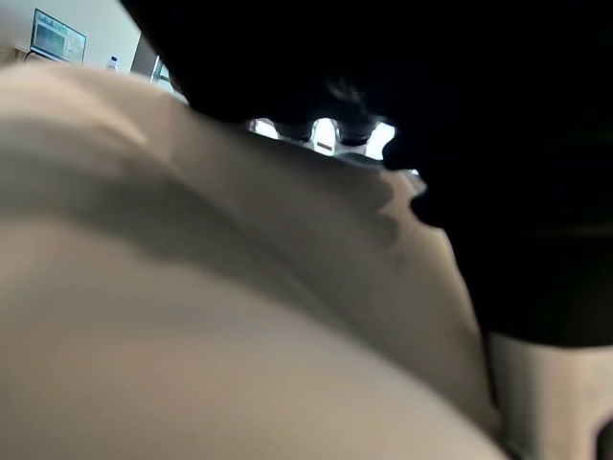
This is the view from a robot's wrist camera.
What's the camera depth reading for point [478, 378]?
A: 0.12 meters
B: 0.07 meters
B
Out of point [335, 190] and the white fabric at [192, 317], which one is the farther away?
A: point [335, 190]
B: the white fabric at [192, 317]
A
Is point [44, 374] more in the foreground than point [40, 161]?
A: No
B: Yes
B
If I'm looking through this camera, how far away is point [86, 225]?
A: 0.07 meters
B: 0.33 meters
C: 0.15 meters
A
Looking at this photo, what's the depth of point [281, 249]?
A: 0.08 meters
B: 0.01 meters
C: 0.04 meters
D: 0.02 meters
A
